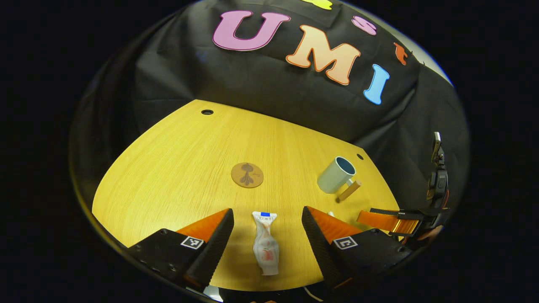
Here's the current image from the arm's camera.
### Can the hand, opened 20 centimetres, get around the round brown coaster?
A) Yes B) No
A)

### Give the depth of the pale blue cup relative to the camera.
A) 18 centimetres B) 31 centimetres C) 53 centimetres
B)

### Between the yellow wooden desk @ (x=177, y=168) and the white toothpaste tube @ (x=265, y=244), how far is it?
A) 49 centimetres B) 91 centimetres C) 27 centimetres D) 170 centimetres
C)

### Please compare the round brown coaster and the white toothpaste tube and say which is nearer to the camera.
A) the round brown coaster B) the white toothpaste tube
B)

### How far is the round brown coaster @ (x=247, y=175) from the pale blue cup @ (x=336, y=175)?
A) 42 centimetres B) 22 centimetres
B)

